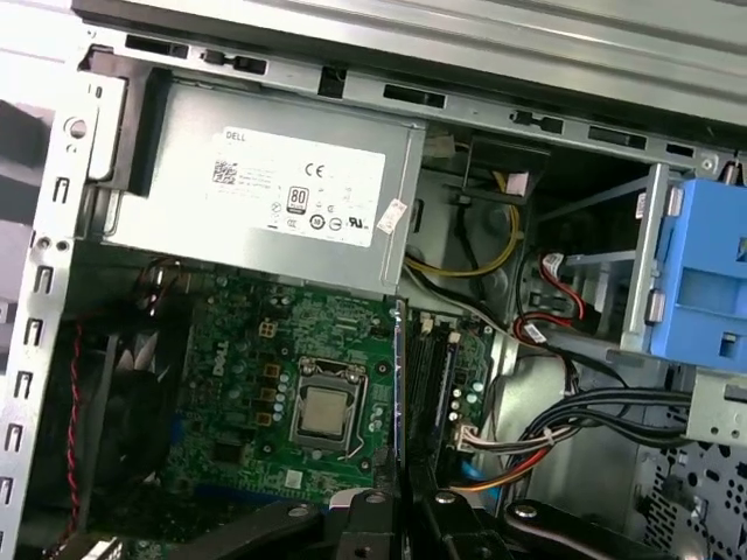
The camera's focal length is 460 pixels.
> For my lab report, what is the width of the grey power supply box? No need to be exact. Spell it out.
Eight centimetres.
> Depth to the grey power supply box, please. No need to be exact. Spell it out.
Twenty-one centimetres.
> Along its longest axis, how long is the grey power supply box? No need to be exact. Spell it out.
Twelve centimetres.
